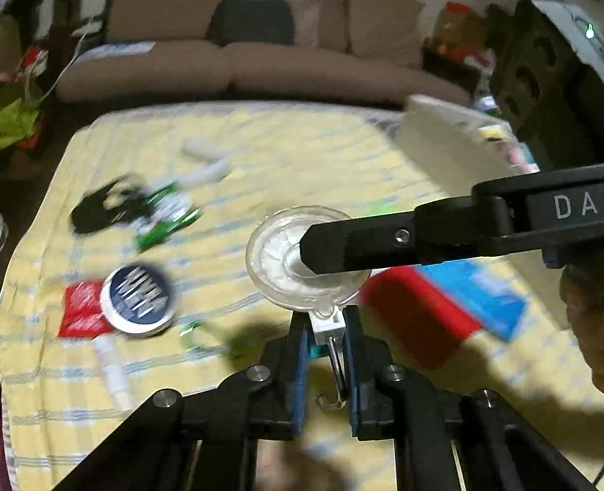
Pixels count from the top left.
Q: Please report the distance between the lens and the spot at [449, 59].
(A) 211 cm
(B) 60 cm
(C) 139 cm
(D) 91 cm
A: C
Q: Out of the spot at [262, 277] and the spot at [483, 310], which one is the farther away?
(A) the spot at [262, 277]
(B) the spot at [483, 310]
A: B
Q: Q: distance between the spot at [449, 59] and the spot at [405, 71]?
(A) 64 cm
(B) 106 cm
(C) 39 cm
A: C
Q: How much farther from the camera is the spot at [92, 96] than the spot at [127, 389]?
(A) 28 cm
(B) 56 cm
A: B
